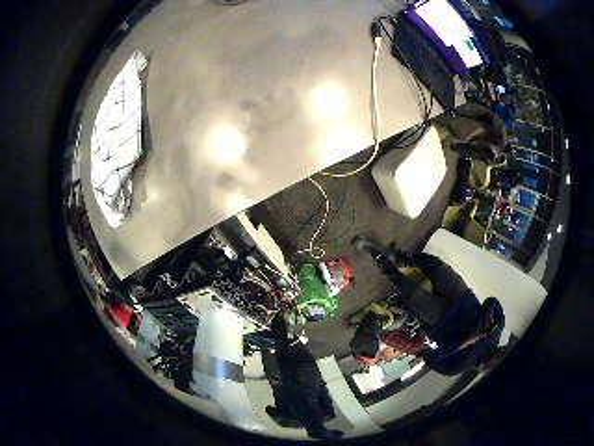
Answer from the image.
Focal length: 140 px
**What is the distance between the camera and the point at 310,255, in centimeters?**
116.4cm

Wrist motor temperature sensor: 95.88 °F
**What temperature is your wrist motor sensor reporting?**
My wrist motor sensor reports 95.88 °F.

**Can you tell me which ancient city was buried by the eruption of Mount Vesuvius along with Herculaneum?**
Pompeii was buried by the eruption in AD 79.

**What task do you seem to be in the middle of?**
Unclear, possibly handling the cloth on the table

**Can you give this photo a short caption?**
Fisheye view of a cluttered workspace

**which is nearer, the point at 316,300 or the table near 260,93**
the table near 260,93

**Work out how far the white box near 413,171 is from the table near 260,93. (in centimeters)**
95.5cm

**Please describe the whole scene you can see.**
A fisheye view shows a large pale tabletop with a white cloth with dark grid lines on one side and a lit screen with cables on the other. Below its edge is a dark floor with a white block-like object, a green and red item and a lot of clutter. A person in dark clothing seems to be seated at the lower right.

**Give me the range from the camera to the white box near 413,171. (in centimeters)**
80.7cm

